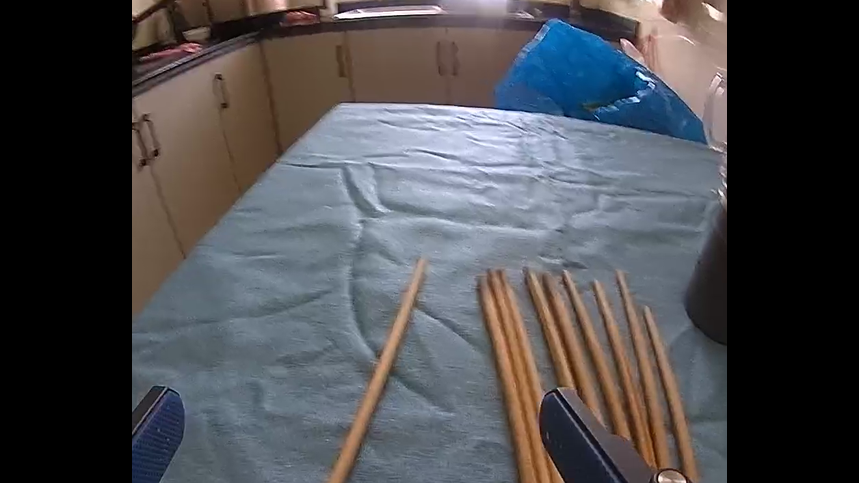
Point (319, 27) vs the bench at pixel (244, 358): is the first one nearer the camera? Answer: nope
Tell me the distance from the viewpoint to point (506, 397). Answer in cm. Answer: about 22 cm
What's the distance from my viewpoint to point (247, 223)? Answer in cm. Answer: about 36 cm
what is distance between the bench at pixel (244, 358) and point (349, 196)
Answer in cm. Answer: about 20 cm
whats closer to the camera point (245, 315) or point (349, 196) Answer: point (245, 315)
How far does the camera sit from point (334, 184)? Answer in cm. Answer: about 42 cm
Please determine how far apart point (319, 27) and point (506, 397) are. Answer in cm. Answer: about 155 cm
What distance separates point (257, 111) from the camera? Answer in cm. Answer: about 149 cm
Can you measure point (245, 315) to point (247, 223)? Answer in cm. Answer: about 12 cm
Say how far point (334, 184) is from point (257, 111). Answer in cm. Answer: about 130 cm
